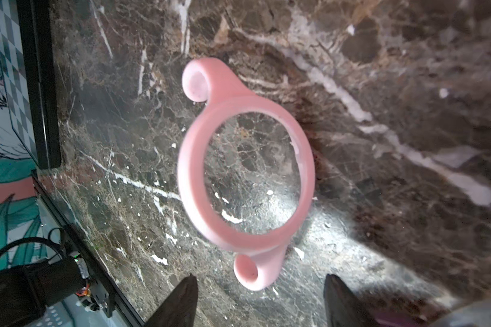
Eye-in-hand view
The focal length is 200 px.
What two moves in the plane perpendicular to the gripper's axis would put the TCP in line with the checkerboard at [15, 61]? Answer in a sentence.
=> In the gripper frame, pointing the fingers straight at the checkerboard at [15, 61] calls for a shift of 13.7 inches left and 3.5 inches up.
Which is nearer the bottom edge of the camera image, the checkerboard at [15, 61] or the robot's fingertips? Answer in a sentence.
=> The robot's fingertips are closer to the bottom edge than the checkerboard at [15, 61].
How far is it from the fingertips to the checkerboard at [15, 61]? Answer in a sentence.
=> The straight-line distance between the gripper tips and the checkerboard is 17.5 inches.
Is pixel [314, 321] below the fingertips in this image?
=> Yes.
